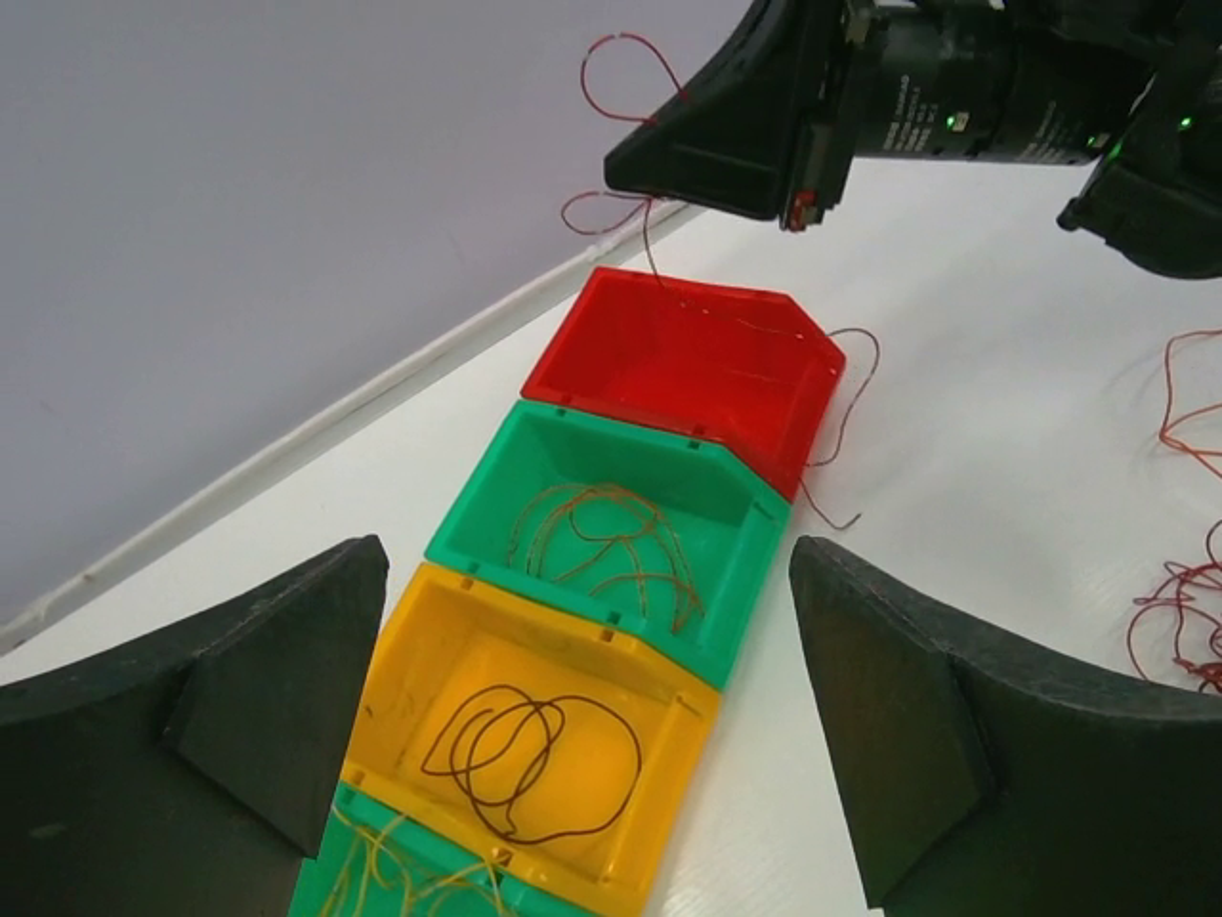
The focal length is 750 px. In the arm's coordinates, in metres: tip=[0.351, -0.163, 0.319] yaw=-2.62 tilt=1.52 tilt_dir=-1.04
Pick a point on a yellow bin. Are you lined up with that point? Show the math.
Yellow bin: pixel (527, 730)
Where the gripper would land, going straight down: (740, 832)
Offset right in the image ≈ -0.118 m
Offset up in the image ≈ 0.060 m
Image right, in the arm's axes = (cos(yaw), sin(yaw)) = (cos(-2.62), sin(-2.62)) = (-0.867, -0.498)
Image up, in the arm's axes = (-sin(yaw), cos(yaw)) = (0.498, -0.867)
Move = offset right · image right + offset up · image up = -0.118 · (-0.867, -0.498) + 0.060 · (0.498, -0.867) = (0.132, 0.007) m
New position = tip + move = (0.351, -0.163) + (0.132, 0.007) = (0.483, -0.156) m
Length of the move = √(0.132² + 0.007²) = 0.132 m
Lined up (within 0.02 m)? 0.132 ≥ 0.02, so no
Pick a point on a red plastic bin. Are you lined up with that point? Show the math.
Red plastic bin: pixel (732, 367)
Where the gripper would land, going straight down: (740, 832)
Offset right in the image ≈ 0.026 m
Offset up in the image ≈ 0.300 m
Image right, in the arm's axes = (cos(yaw), sin(yaw)) = (cos(-2.62), sin(-2.62)) = (-0.867, -0.498)
Image up, in the arm's axes = (-sin(yaw), cos(yaw)) = (0.498, -0.867)
Move = offset right · image right + offset up · image up = 0.026 · (-0.867, -0.498) + 0.300 · (0.498, -0.867) = (0.127, -0.273) m
New position = tip + move = (0.351, -0.163) + (0.127, -0.273) = (0.478, -0.436) m
Length of the move = √(0.127² + (-0.273)²) = 0.301 m
Lined up (within 0.02 m)? 0.301 ≥ 0.02, so no
